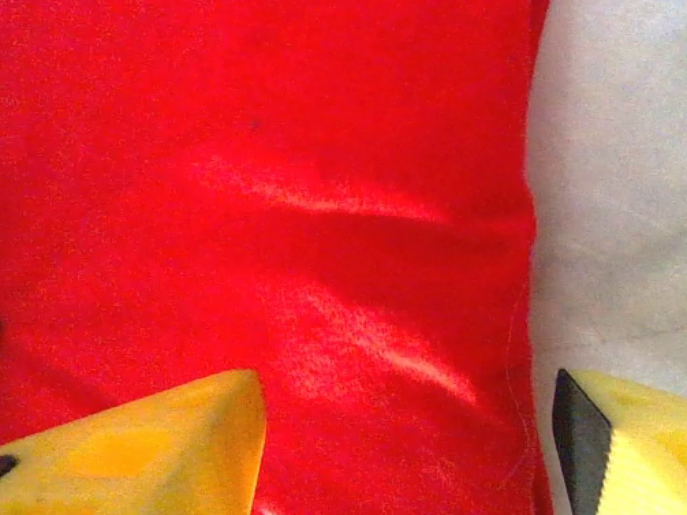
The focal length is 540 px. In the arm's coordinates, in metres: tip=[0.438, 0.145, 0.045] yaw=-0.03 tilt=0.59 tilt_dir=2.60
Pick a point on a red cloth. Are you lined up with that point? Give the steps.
Red cloth: at (250, 77)
Going straight down, the gripper lands at: (458, 351)
Error right in the picture ≈ -0.050 m
Error up in the picture ≈ 0.056 m
Picture right, in the arm's axes = (cos(yaw), sin(yaw)) = (cos(-0.03), sin(-0.03)) = (1.000, -0.030)
Picture up, in the arm's axes = (-sin(yaw), cos(yaw)) = (0.030, 1.000)
Move = error right × picture right + error up × picture up = -0.050 × (1.000, -0.030) + 0.056 × (0.030, 1.000) = (-0.048, 0.058) m
Goal = tip + move = (0.438, 0.145) + (-0.048, 0.058) = (0.390, 0.203) m
Distance to move = √((-0.048)² + 0.058²) = 0.075 m
Lined up (within 0.02 m)? 0.075 ≥ 0.02, so no
